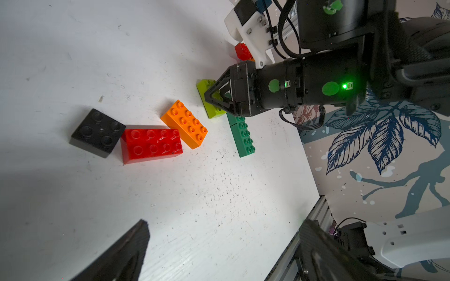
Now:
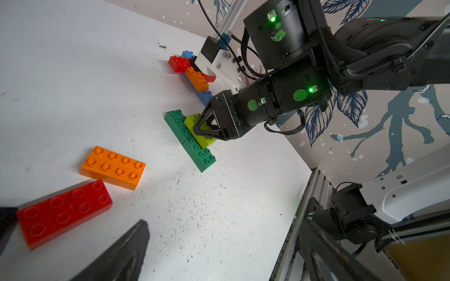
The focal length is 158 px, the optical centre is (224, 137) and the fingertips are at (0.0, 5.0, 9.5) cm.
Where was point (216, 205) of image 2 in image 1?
[245, 190]
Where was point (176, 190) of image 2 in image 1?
[220, 164]
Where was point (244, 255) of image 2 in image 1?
[257, 242]
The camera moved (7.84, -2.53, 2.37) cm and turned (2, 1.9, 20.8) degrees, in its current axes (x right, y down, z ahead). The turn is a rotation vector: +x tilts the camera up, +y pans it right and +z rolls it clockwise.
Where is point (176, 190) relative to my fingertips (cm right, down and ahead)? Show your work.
In image 1: (220, 164)
Lens distortion: small
With the camera's turn undone = (220, 164) rotated by (-2, -1.9, -20.8) degrees = (226, 170)
Parallax in x = 226 - 176 = 50 px
Pixels from centre = 226 - 224 = 2 px
Depth = (focal length * move right - pixels from centre * move ahead) / parallax = (158 * 7.84 - 2 * 2.37) / 50 = (1238.72 - 4.74) / 50 = 1233.98 / 50 = 24.7 cm
Right of the camera: about -7.5 cm
Down from the camera: about 7.9 cm
Offset = (right, down, depth) - fingertips = (-7.5, 7.9, 24.7) - (0.0, 5.0, 9.5) = (-7.5, 2.9, 15.2) cm
Would closing now pinch that exact spot? no
